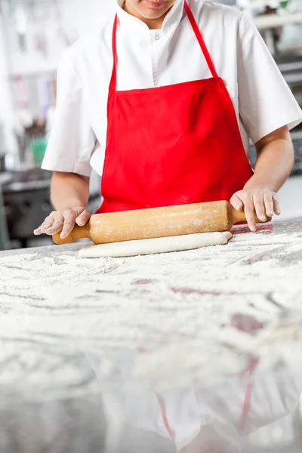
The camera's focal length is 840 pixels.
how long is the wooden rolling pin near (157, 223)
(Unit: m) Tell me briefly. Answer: 0.42 m, roughly.
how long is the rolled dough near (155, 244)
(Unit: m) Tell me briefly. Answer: 0.29 m, roughly.
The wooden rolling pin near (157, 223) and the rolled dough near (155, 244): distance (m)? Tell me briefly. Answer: Approximately 0.08 m.
